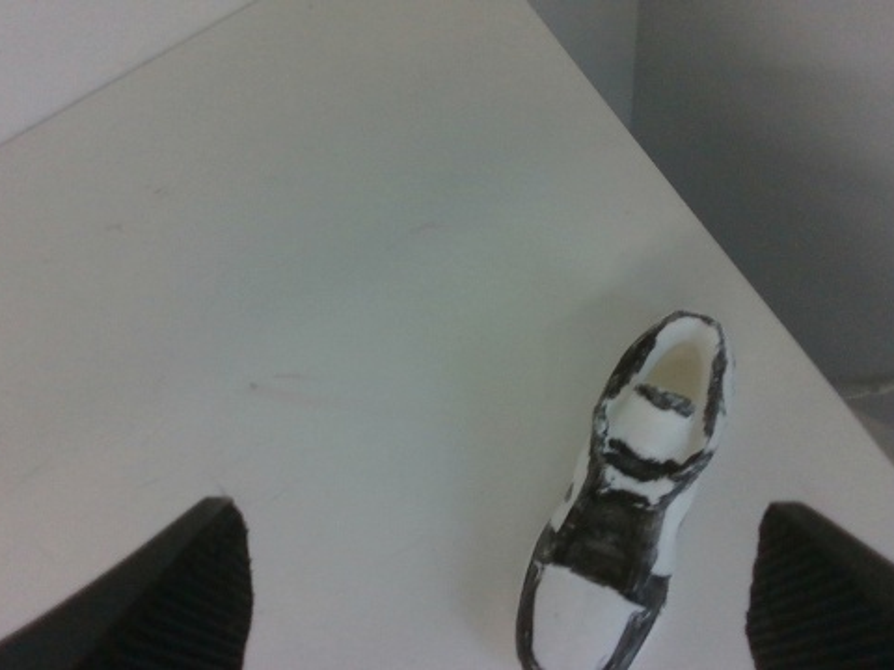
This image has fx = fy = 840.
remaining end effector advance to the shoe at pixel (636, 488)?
18.3 centimeters

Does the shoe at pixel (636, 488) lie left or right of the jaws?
right

